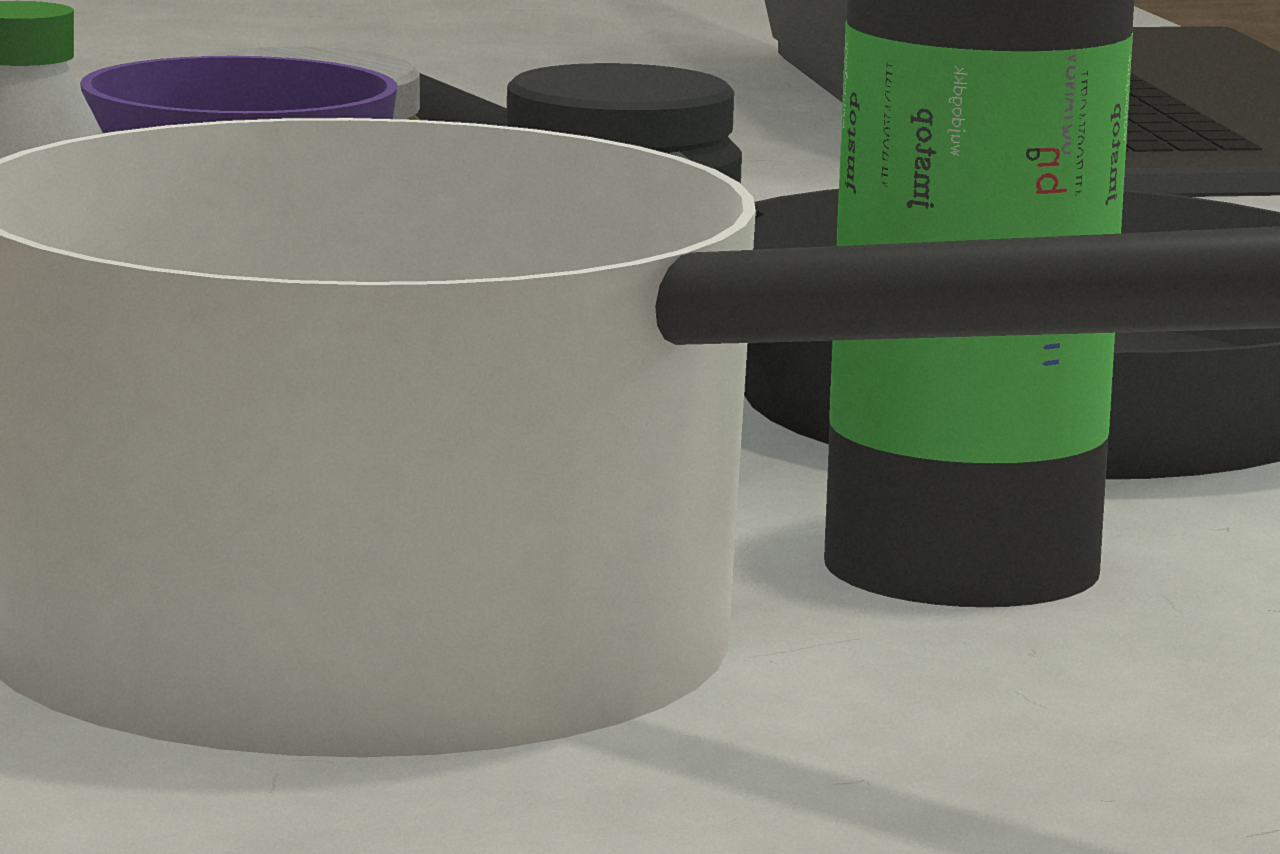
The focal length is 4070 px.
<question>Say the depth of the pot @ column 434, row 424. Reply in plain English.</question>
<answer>That's 93.8 cm.</answer>
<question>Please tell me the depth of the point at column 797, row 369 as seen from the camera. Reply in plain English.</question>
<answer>I'd say 122.4 cm.</answer>
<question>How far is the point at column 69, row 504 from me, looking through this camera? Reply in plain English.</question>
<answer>Depth: 96.4 cm.</answer>
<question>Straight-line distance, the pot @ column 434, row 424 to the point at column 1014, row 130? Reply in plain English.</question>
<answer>I get 19.8 cm.</answer>
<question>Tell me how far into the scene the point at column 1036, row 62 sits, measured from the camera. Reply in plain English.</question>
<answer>I'd say 104.7 cm.</answer>
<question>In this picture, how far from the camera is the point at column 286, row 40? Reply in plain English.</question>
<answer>The point at column 286, row 40 sits about 190.3 cm away.</answer>
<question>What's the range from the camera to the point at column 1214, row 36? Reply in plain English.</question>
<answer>It's roughly 191.4 cm from the lens.</answer>
